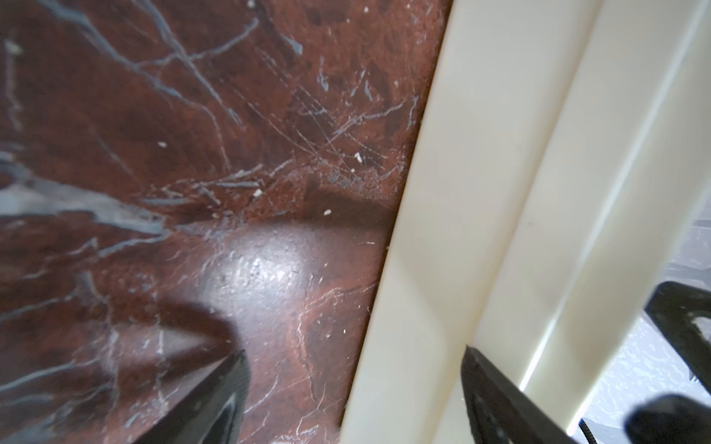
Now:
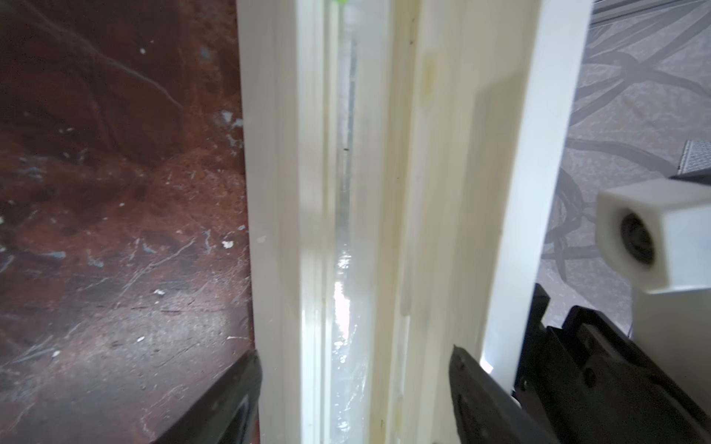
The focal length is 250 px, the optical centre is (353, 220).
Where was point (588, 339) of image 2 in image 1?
moved
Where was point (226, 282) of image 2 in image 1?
[408, 175]
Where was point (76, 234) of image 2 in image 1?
[319, 26]
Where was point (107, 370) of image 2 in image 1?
[292, 239]
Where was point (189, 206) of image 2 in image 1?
[413, 53]
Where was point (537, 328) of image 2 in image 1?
moved
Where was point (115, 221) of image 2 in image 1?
[354, 31]
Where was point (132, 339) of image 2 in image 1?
[321, 209]
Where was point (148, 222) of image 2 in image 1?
[378, 53]
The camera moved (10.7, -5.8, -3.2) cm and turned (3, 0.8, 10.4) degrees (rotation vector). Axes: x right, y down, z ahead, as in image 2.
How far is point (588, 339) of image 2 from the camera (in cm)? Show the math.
Same point in image 1: it moved, so can't triangulate
Estimated depth ≈ 13.5 cm
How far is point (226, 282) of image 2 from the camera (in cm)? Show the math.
Same point in image 1: (408, 175)
Lens distortion: small
With the camera's turn undone = (408, 175) rotated by (-3, -0.8, -10.4) degrees = (396, 180)
Parallax in x = 396 - 226 = 170 px
Pixels from centre = 396 - 353 = 43 px
Depth = (focal length × move right - pixels from centre × move ahead) / parallax = (250 × 10.7 - 43 × (-3.2)) / 170 = (2675 - (-137.6)) / 170 = 2812.6 / 170 = 16.5 cm
